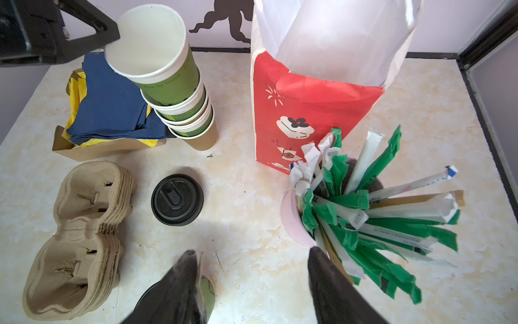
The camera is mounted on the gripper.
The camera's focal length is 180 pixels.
> Is this statement false or true: the tan pulp cup carrier is not to the right of the black lid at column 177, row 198? Answer in JSON.
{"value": "true"}
> If a plate must go to the right of both the black lid and the tan pulp cup carrier in the image, which one must it go beside, the black lid or the tan pulp cup carrier? Answer in JSON.
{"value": "the black lid"}
> Plotting raw top-origin pixel (x, y) centers on a standard y-up chart, which point sits nearer the chart's bottom, the black lid or the tan pulp cup carrier? Answer in JSON.
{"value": "the black lid"}
